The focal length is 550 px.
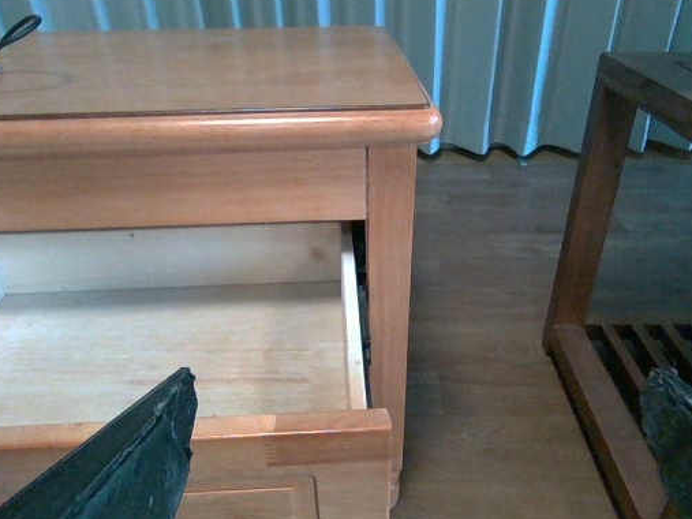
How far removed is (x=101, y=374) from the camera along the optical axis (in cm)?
44.6

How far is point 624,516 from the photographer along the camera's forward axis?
611 mm

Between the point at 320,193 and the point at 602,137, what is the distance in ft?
1.51

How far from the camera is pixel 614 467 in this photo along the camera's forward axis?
0.64m

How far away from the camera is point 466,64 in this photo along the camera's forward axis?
1519 millimetres

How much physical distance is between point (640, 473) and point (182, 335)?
1.789 ft

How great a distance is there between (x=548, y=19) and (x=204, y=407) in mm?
1444

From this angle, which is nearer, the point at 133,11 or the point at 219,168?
the point at 219,168

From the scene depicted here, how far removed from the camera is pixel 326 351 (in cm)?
46.2

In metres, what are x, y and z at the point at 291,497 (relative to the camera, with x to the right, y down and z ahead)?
(-0.028, 0.124, 0.284)

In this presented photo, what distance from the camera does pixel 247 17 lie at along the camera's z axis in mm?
1442

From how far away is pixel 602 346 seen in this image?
853mm

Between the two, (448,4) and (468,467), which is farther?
(448,4)

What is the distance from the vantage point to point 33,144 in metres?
0.38

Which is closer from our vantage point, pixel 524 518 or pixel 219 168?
pixel 219 168

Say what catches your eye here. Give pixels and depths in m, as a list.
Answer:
- dark wooden rack [591,205]: 0.750 m

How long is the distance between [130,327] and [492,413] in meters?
0.53

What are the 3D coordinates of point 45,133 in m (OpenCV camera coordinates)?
(-0.207, -0.087, 0.379)
